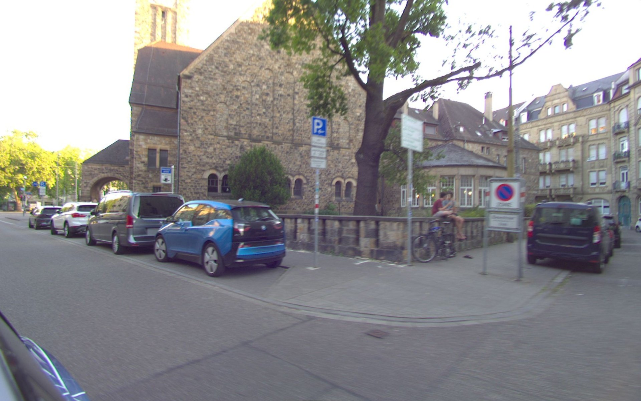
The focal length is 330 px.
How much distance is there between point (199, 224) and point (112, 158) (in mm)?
45270

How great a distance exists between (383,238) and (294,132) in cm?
2034

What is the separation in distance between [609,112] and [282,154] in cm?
4646

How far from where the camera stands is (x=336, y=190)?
1155 inches

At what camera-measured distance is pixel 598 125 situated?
4592cm

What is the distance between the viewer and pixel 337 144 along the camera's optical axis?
2891 centimetres

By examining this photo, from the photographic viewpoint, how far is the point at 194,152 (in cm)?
2431

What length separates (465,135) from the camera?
36.7m

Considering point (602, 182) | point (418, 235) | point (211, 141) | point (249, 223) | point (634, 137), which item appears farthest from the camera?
point (602, 182)

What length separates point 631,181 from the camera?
41.1 metres

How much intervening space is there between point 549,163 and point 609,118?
8.84m

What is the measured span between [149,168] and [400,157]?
20.2 metres

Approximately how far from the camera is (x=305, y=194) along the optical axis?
90.7 ft

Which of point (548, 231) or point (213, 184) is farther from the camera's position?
point (213, 184)

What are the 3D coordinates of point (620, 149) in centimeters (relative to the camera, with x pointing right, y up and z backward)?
(3955, 628, -4322)

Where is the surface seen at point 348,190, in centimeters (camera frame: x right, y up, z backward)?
(306, 74, -3059)

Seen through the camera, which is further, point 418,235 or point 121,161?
point 121,161

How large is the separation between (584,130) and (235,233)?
2285 inches

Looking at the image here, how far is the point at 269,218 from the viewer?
717 cm

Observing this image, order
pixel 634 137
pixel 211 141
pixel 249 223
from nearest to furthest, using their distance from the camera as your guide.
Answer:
pixel 249 223 → pixel 211 141 → pixel 634 137

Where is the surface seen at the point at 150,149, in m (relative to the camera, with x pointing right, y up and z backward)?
(-12.58, 3.68, -25.39)

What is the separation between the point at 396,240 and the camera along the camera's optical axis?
8.06 metres

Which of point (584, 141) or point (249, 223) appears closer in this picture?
point (249, 223)
